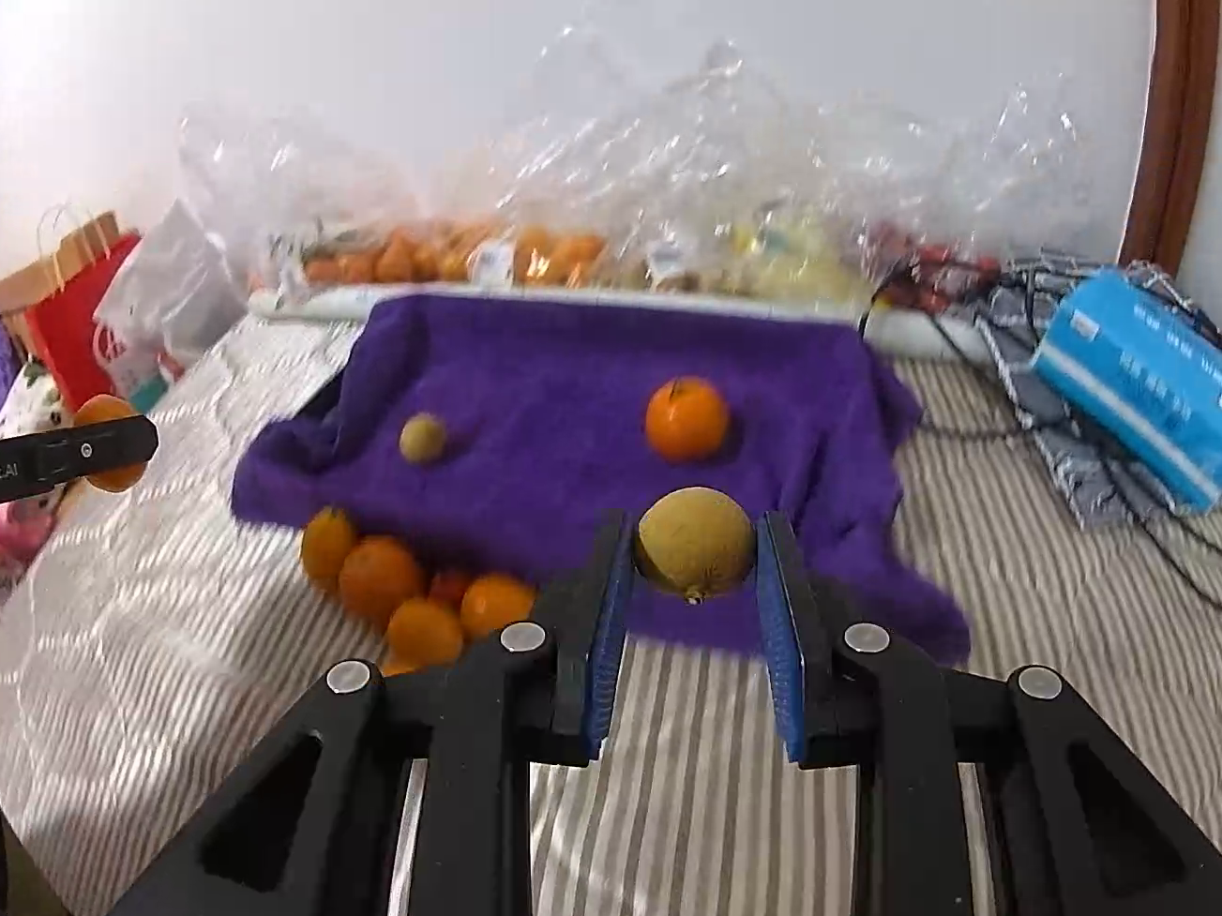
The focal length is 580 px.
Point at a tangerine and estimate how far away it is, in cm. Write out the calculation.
Pixel: (686, 419)
Edge pixels: (646, 437), (726, 405)
Size in the image = sqrt((726 - 646)^2 + (437 - 405)^2) = 86 px
True size ≈ 4.5 cm
Depth = focal length * true size / size in the image = 580 * 4.5 / 86 = 30.3 cm
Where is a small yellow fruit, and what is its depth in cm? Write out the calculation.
Pixel: (694, 541)
Edge pixels: (673, 492), (718, 594)
Size in the image = sqrt((718 - 673)^2 + (594 - 492)^2) = 111 px
True size ≈ 2.3 cm
Depth = focal length * true size / size in the image = 580 * 2.3 / 111 = 12.0 cm
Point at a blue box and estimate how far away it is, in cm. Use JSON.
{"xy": [1154, 391], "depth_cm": 25.2}
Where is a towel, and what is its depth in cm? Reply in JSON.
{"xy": [591, 353], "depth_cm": 38.9}
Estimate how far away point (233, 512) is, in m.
0.266
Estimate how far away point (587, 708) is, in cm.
6.6
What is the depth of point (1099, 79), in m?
0.406
